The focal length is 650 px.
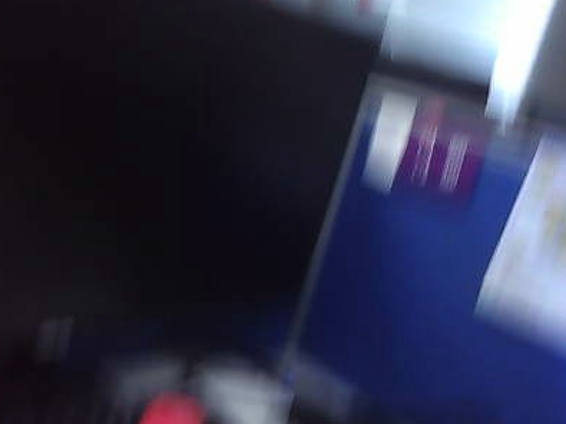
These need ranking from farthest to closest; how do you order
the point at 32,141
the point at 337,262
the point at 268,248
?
the point at 337,262, the point at 268,248, the point at 32,141

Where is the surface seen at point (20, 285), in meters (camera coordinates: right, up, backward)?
(-0.206, -0.058, -0.514)

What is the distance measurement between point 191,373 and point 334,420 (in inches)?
7.39

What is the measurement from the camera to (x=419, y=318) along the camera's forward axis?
35.36 inches

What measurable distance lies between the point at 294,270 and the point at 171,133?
0.261m

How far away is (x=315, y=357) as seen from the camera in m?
1.039

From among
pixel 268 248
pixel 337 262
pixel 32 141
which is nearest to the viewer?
pixel 32 141

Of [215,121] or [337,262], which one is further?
[337,262]

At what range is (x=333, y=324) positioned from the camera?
1015mm

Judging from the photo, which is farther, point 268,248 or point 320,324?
point 320,324

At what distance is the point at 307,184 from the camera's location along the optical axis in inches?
27.73

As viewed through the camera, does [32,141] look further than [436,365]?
No

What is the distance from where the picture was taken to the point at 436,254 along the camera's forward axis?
0.881 meters

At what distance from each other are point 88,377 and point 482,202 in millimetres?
525

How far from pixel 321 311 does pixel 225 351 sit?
19.9 cm

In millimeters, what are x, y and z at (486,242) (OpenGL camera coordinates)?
(260, -39, -827)

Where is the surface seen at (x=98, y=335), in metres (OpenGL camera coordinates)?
(-0.219, -0.147, -0.774)

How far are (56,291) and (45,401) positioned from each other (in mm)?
150

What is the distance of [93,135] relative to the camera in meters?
0.504

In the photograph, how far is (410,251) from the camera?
2.986ft

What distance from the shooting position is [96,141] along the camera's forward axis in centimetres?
50.8

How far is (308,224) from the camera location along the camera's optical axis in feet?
2.412

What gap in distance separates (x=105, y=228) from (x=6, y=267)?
8.3 cm
